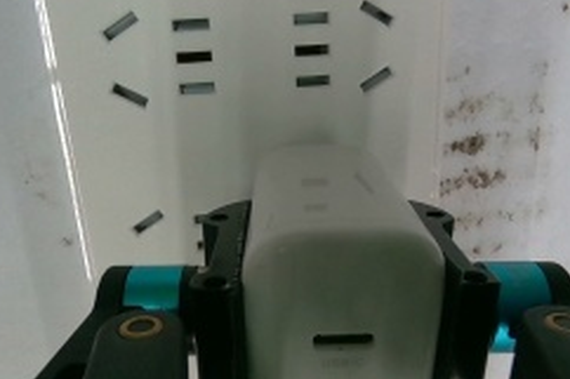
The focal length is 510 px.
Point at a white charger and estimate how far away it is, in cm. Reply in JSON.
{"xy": [345, 255], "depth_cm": 7.6}
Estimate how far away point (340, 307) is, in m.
0.079
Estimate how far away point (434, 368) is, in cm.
8.7
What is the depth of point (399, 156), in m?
0.120
